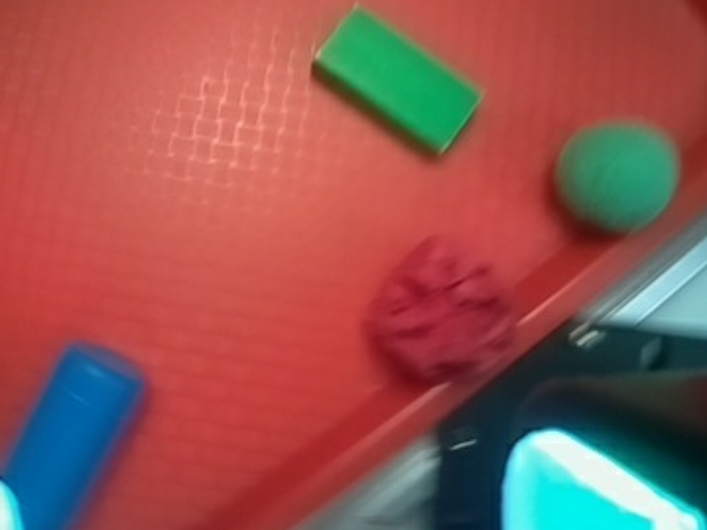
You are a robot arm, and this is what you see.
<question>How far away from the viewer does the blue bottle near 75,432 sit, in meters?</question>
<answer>Estimated at 0.241 meters.</answer>
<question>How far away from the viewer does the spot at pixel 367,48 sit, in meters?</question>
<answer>Estimated at 0.275 meters.</answer>
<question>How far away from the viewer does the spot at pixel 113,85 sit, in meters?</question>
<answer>Estimated at 0.271 meters.</answer>
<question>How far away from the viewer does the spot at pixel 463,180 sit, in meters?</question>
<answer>Estimated at 0.286 meters.</answer>
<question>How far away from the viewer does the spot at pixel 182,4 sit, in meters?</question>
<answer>Estimated at 0.275 meters.</answer>
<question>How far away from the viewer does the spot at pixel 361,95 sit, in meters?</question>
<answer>Estimated at 0.277 meters.</answer>
